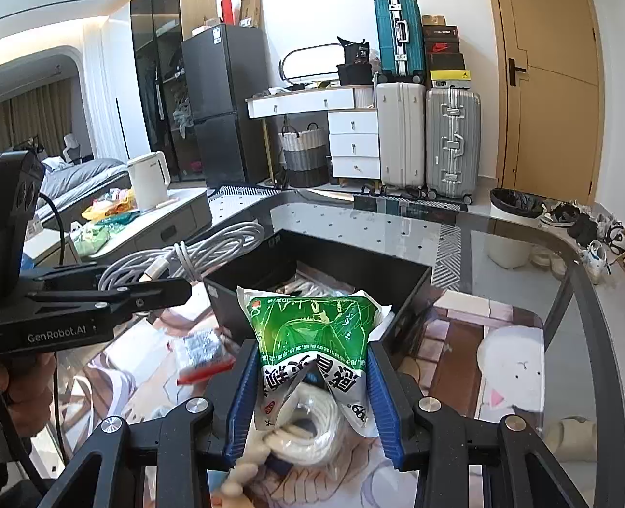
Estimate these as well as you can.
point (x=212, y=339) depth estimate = 26.1 cm
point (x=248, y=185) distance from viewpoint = 238.2 cm
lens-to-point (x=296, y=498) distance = 14.9 cm
